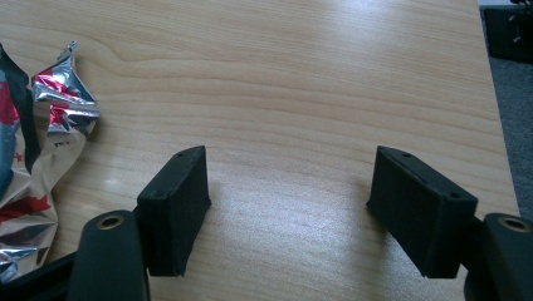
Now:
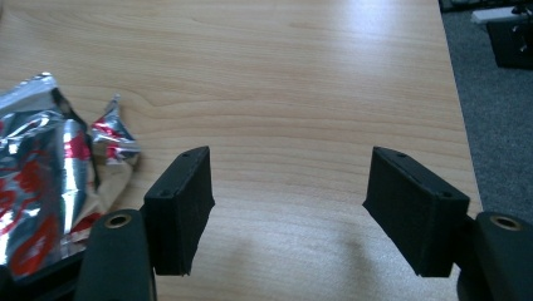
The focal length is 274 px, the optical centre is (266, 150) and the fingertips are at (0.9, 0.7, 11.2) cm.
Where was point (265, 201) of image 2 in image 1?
[258, 191]
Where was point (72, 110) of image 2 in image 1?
[8, 56]
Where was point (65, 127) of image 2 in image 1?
out of view
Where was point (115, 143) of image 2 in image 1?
[64, 104]
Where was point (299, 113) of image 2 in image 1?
[304, 84]
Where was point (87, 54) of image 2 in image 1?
out of view
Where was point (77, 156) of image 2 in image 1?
[1, 118]
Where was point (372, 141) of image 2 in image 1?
[391, 124]
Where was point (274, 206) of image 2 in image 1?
[268, 198]
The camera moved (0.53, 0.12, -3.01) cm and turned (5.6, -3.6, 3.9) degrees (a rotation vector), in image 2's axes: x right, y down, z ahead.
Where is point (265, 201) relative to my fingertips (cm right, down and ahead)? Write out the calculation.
Same point in image 1: (258, 191)
Lens distortion: small
Corrected for the turn = (258, 191) rotated by (-5.6, 3.6, -3.9) degrees = (279, 219)
Parallax in y = 219 − 201 = 18 px
Pixels from centre = 219 − 150 = 69 px
Depth = (focal length × move down − pixels from centre × move ahead) / parallax = (274 × 0.12 − 69 × (-3.01)) / 18 = (32.88 − (-207.69)) / 18 = 240.57 / 18 = 13.4 cm
Right of the camera = (x − centre x) × depth / focal length = (265 − 266) × 13.4 / 274 = 0.0 cm
Down from the camera = (y − centre y) × depth / focal length = (201 − 150) × 13.4 / 274 = 2.5 cm
Offset = (right, down, depth) − fingertips = (0.0, 2.5, 13.4) − (0.9, 0.7, 11.2) = (-0.9, 1.8, 2.2) cm
Is that point where the fingertips would close? no
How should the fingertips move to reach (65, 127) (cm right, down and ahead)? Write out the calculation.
Same point in image 1: out of view, so can't triangulate
Depth ≈ 12.9 cm
Right of the camera = (x − centre x) × depth / focal length = (65 − 266) × 12.9 / 274 = -9.5 cm
Down from the camera = (y − centre y) × depth / focal length = (127 − 150) × 12.9 / 274 = -1.1 cm
Offset = (right, down, depth) − fingertips = (-9.5, -1.1, 12.9) − (0.9, 0.7, 11.2) = (-10.4, -1.8, 1.7) cm
Is that point where the fingertips would close? no
